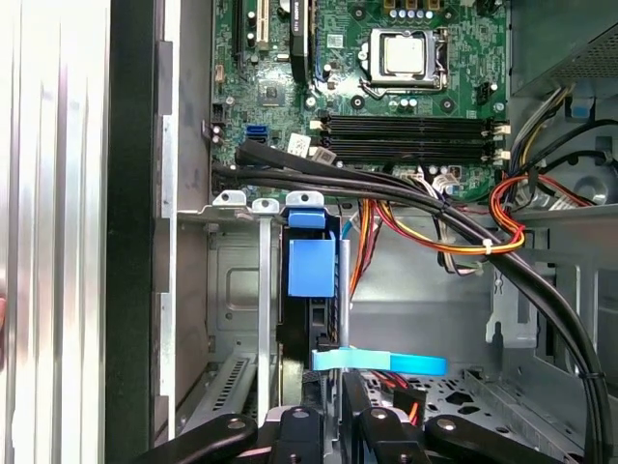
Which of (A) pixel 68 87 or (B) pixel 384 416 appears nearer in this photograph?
(B) pixel 384 416

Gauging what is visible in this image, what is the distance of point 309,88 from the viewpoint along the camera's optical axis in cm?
31.8

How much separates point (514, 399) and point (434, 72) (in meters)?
0.268

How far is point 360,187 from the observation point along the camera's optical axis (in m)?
0.249

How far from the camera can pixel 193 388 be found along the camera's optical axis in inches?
10.27

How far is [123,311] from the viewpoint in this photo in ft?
0.517

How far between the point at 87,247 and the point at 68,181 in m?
0.061

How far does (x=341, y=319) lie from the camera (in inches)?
7.32

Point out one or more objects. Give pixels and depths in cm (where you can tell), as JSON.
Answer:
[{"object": "disk", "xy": [311, 266], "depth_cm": 17.5}, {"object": "blue flat cable", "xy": [381, 362]}]

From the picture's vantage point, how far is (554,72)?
0.281m

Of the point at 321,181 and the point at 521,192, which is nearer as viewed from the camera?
the point at 321,181

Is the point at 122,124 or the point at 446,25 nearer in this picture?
the point at 122,124

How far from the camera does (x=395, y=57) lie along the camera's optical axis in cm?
31.5

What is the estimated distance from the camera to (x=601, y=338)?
0.273 metres

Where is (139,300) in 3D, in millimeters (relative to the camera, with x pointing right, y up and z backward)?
(-71, -26, -158)

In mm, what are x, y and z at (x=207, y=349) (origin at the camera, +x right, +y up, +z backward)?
(-85, -94, -318)

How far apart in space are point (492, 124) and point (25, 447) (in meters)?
0.486

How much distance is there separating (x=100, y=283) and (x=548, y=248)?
1.182 feet
